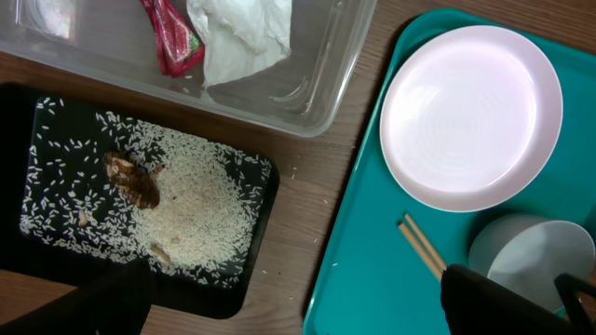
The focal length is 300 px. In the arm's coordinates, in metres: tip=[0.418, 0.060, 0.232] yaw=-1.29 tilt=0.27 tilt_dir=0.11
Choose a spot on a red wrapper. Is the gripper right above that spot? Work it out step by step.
Red wrapper: at (181, 47)
Where the gripper would land: (287, 157)
Offset right in the picture ≈ -0.098 m
Offset up in the picture ≈ 0.106 m
Picture right, in the arm's axes = (cos(yaw), sin(yaw)) = (cos(-1.29), sin(-1.29)) = (0.277, -0.961)
Picture up, in the arm's axes = (-sin(yaw), cos(yaw)) = (0.961, 0.277)
Move = offset right × picture right + offset up × picture up = -0.098 × (0.277, -0.961) + 0.106 × (0.961, 0.277) = (0.075, 0.124) m
New position = tip + move = (0.418, 0.060) + (0.075, 0.124) = (0.493, 0.184) m
Distance to move = √(0.075² + 0.124²) = 0.145 m
Lined up (within 0.02 m)? 0.145 ≥ 0.02, so no
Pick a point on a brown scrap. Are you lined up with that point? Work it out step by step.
Brown scrap: at (135, 182)
Where the gripper would land: (287, 157)
Offset right in the picture ≈ -0.153 m
Offset up in the picture ≈ -0.023 m
Picture right, in the arm's axes = (cos(yaw), sin(yaw)) = (cos(-1.29), sin(-1.29)) = (0.277, -0.961)
Picture up, in the arm's axes = (-sin(yaw), cos(yaw)) = (0.961, 0.277)
Move = offset right × picture right + offset up × picture up = -0.153 × (0.277, -0.961) + (-0.023) × (0.961, 0.277) = (-0.064, 0.141) m
New position = tip + move = (0.418, 0.060) + (-0.064, 0.141) = (0.354, 0.201) m
Distance to move = √((-0.064)² + 0.141²) = 0.155 m
Lined up (within 0.02 m)? 0.155 ≥ 0.02, so no
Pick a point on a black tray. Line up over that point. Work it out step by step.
Black tray: at (42, 261)
Where the gripper would land: (287, 157)
Offset right in the picture ≈ -0.270 m
Offset up in the picture ≈ -0.116 m
Picture right, in the arm's axes = (cos(yaw), sin(yaw)) = (cos(-1.29), sin(-1.29)) = (0.277, -0.961)
Picture up, in the arm's axes = (-sin(yaw), cos(yaw)) = (0.961, 0.277)
Move = offset right × picture right + offset up × picture up = -0.270 × (0.277, -0.961) + (-0.116) × (0.961, 0.277) = (-0.186, 0.227) m
New position = tip + move = (0.418, 0.060) + (-0.186, 0.227) = (0.232, 0.287) m
Distance to move = √((-0.186)² + 0.227²) = 0.293 m
Lined up already (within 0.02 m)? 0.293 ≥ 0.02, so no
